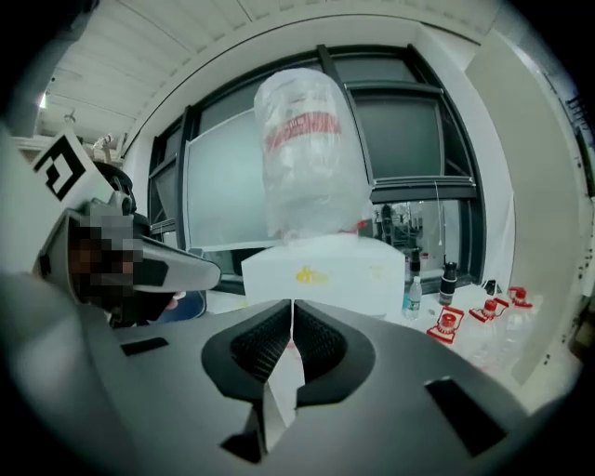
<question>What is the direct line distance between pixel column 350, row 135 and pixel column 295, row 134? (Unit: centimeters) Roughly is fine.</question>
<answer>13 centimeters</answer>
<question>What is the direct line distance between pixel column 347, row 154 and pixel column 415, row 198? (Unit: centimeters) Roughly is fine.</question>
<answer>74 centimeters</answer>
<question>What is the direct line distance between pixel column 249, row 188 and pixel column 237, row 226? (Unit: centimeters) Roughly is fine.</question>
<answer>33 centimeters</answer>
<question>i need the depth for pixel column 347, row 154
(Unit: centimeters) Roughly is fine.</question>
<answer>26 centimeters</answer>
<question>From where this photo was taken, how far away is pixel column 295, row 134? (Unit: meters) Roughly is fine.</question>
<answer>0.25 meters</answer>
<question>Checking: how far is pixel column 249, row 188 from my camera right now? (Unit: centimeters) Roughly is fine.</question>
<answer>105 centimeters</answer>
